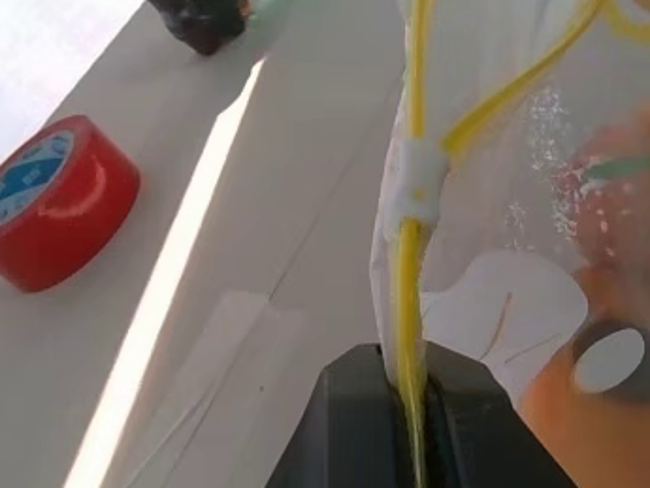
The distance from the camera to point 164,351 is 14 inches.
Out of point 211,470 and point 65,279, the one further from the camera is point 65,279.
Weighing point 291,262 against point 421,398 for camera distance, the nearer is point 421,398.
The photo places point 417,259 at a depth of 3 inches.
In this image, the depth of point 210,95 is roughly 20 inches.
